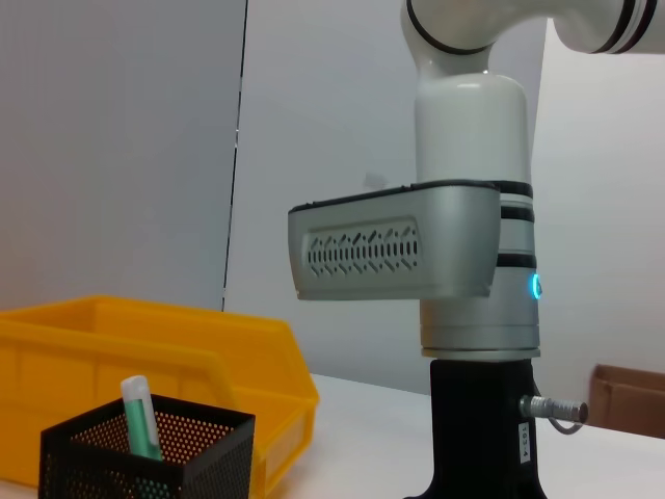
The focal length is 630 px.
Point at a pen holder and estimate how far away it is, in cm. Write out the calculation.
Location: (198, 457)
Edge pixels: (41, 447), (253, 447)
Span in pixels = 253 − 41 = 212 px
True span ≈ 9.8 cm
Depth = focal length × true span / span in pixels = 630 × 9.8 / 212 = 29.1 cm
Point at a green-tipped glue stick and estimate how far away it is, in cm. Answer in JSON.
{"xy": [140, 417], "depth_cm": 32.3}
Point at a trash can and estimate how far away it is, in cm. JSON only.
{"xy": [157, 355], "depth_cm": 41.2}
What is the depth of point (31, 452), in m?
0.450
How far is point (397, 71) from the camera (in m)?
0.852
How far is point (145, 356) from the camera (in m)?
0.415
